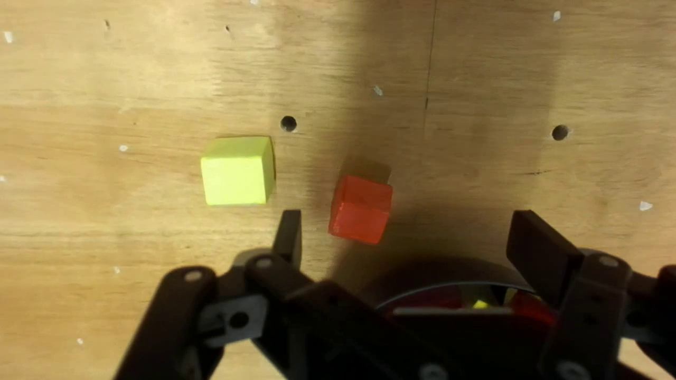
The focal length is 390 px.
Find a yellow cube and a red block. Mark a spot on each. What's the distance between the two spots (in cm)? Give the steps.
Yellow cube: at (235, 176), depth ≈ 20.9 cm
Red block: at (362, 210), depth ≈ 20.7 cm
Gap across the image ≈ 7.1 cm
Depth gap = 20.9 - 20.7 = 0.2 cm
Total distance = √(gap across the image² + depth gap²) = √(7.1² + 0.2²) = 7.1 cm
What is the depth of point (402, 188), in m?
0.241
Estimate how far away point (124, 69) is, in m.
0.220
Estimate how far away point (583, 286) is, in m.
0.096
